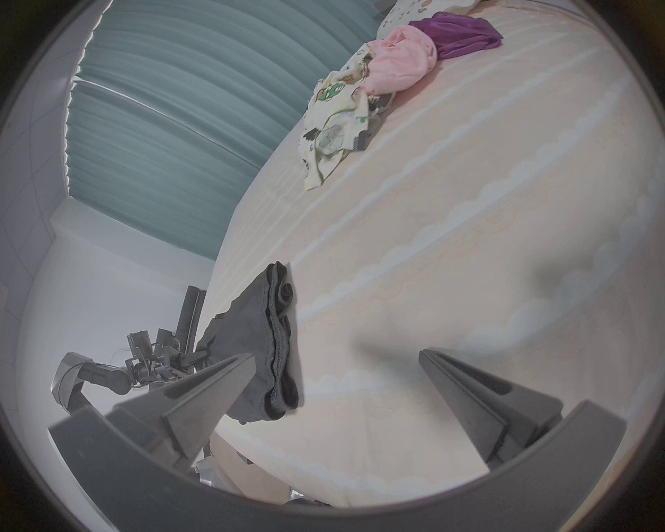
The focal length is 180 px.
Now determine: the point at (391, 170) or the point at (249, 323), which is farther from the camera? In terms of distance to the camera, between the point at (391, 170) and the point at (249, 323) the larger belongs to the point at (249, 323).
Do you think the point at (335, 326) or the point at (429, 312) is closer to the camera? Of the two, the point at (335, 326) and the point at (429, 312), the one nearest the camera is the point at (429, 312).
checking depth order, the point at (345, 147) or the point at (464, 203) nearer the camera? Comparing the point at (345, 147) with the point at (464, 203), the nearer to the camera is the point at (464, 203).
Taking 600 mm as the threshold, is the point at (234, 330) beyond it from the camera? no
